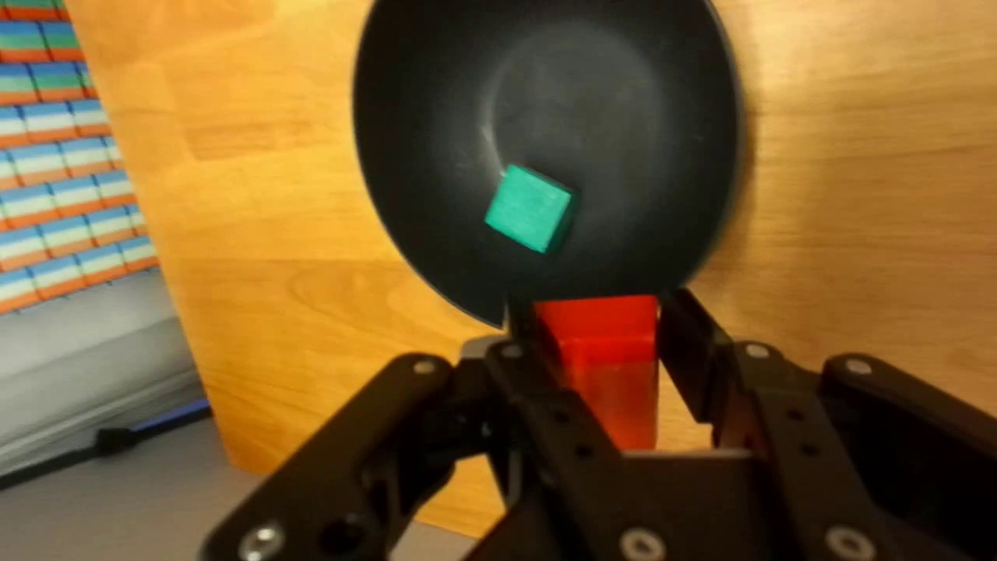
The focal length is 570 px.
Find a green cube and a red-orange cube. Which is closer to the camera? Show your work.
Green cube: at (530, 209), depth ≈ 28.4 cm
Red-orange cube: at (611, 342), depth ≈ 14.5 cm
Compare the depths: 14.5 < 28.4
Closer: red-orange cube
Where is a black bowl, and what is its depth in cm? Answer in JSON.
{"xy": [624, 139], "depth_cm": 27.3}
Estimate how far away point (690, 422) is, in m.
0.316
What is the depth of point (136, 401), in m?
0.725
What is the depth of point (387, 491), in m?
0.096
